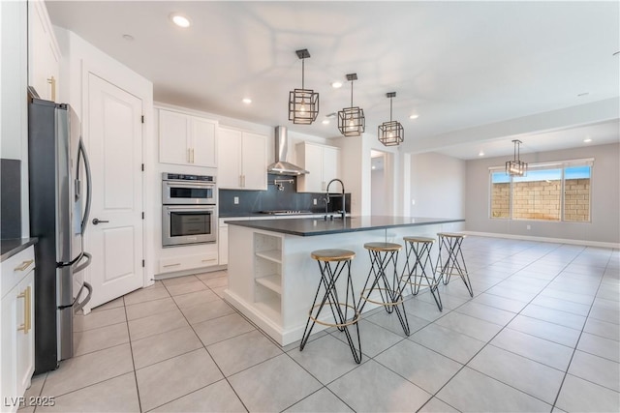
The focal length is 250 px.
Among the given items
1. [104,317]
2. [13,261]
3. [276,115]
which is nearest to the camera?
[13,261]

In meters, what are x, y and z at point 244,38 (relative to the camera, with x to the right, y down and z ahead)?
(-0.60, -1.55, 2.32)

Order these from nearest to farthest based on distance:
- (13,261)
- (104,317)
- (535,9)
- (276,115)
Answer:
(13,261) → (535,9) → (104,317) → (276,115)

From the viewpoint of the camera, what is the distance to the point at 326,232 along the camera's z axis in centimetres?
182

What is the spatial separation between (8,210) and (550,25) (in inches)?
161

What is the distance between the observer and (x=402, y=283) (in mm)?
3008

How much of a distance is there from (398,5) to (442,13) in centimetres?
38

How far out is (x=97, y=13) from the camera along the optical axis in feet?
6.70

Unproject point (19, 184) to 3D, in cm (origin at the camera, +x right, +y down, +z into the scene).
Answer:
(-169, -13, 148)

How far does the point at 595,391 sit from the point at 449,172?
7537 millimetres

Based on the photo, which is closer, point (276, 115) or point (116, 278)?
point (116, 278)

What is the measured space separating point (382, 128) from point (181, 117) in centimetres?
276

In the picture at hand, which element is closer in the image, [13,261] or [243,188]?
[13,261]

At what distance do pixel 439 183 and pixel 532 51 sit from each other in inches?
222

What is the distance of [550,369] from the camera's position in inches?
65.1

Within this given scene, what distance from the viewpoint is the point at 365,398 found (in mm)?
1379

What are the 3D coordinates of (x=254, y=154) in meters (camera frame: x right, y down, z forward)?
(-0.98, -0.92, 4.46)

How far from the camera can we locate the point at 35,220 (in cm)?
153

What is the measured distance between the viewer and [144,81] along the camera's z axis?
3064mm

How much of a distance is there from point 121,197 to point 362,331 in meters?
2.85

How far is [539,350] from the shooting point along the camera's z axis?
187 centimetres

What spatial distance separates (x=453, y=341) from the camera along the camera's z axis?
1.97m

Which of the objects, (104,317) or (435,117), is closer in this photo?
(104,317)
